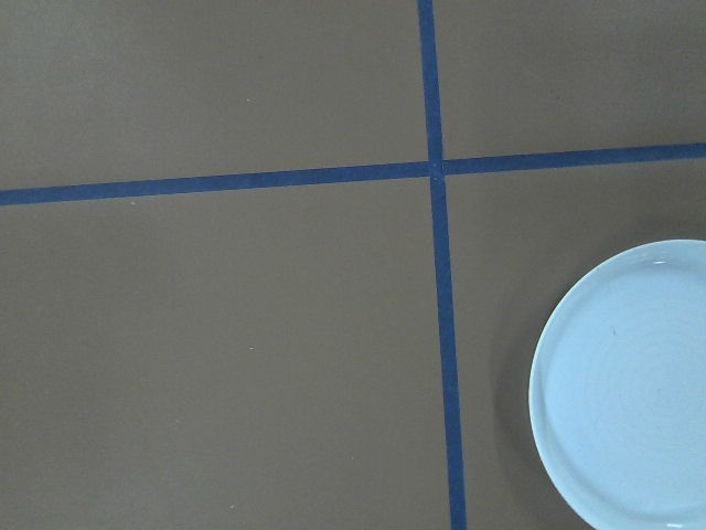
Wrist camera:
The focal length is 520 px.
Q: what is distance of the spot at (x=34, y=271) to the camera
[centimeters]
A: 35.2
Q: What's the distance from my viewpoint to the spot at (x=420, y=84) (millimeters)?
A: 351
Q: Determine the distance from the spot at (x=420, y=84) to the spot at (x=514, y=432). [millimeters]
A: 239
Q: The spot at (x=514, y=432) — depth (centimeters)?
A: 33.7
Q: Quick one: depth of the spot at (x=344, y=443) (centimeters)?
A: 34.0
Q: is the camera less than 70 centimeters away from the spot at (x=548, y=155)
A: Yes
